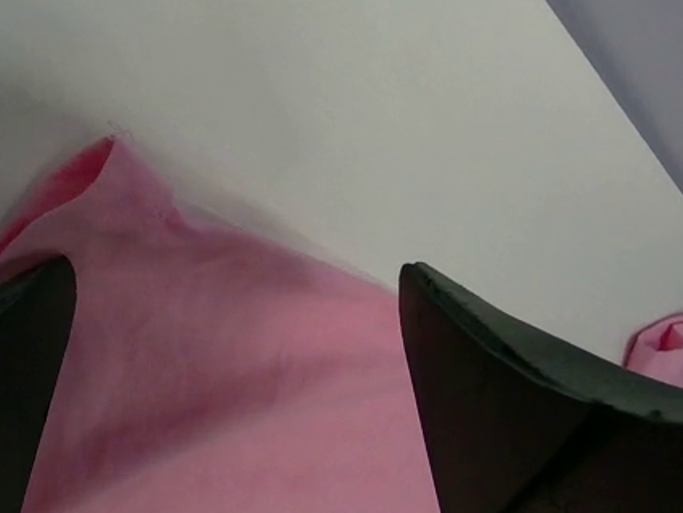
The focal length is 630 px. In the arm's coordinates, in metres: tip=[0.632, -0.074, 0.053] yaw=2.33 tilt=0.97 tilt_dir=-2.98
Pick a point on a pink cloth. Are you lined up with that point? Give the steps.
Pink cloth: at (232, 433)
Going straight down, the gripper lands at: (174, 250)
Error right in the picture ≈ 0.021 m
Error up in the picture ≈ -0.061 m
Picture right, in the arm's axes = (cos(yaw), sin(yaw)) = (cos(2.33), sin(2.33)) = (-0.688, 0.725)
Picture up, in the arm's axes = (-sin(yaw), cos(yaw)) = (-0.725, -0.688)
Move = error right × picture right + error up × picture up = 0.021 × (-0.688, 0.725) + (-0.061) × (-0.725, -0.688) = (0.030, 0.057) m
Goal = tip + move = (0.632, -0.074) + (0.030, 0.057) = (0.662, -0.017) m
Distance to move = √(0.030² + 0.057²) = 0.064 m
Lined up (within 0.02 m)? 0.064 ≥ 0.02, so no
